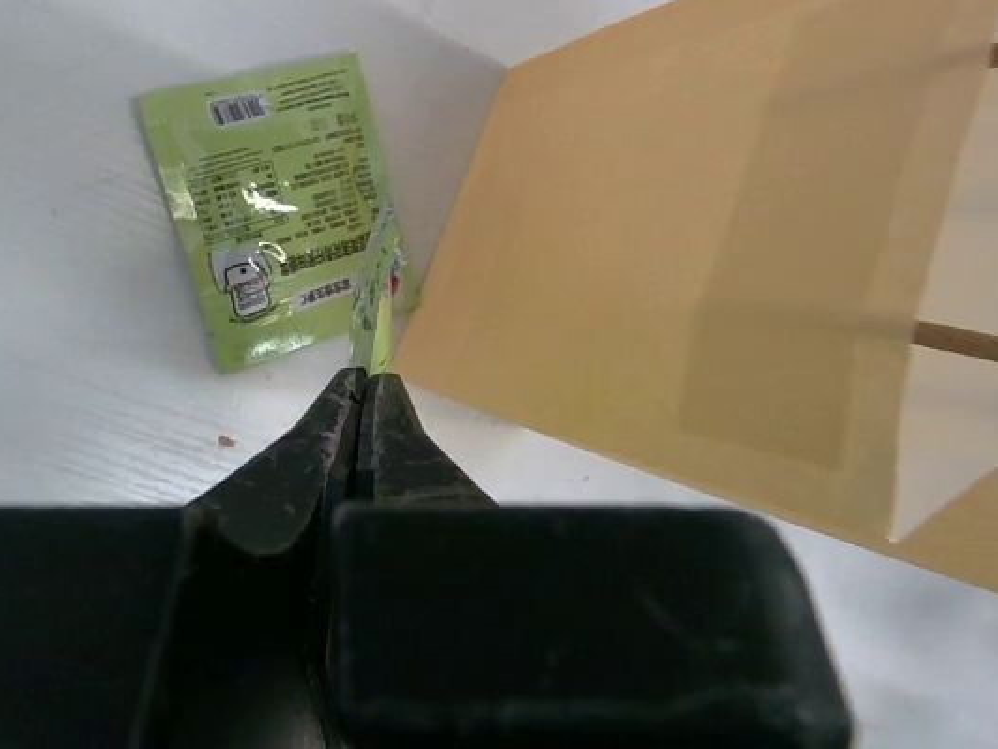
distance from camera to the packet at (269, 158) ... 28 centimeters
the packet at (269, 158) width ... 9 centimeters
